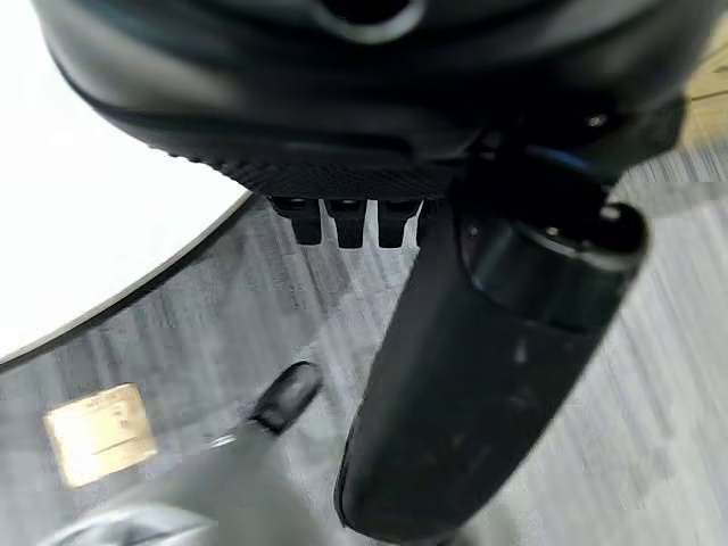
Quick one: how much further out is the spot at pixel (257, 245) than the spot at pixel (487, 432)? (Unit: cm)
56.8 cm.
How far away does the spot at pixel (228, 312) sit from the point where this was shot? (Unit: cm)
60.2 cm.
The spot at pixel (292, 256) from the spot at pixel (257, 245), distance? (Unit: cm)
6.5 cm.
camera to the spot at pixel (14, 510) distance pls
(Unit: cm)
51.8 cm.
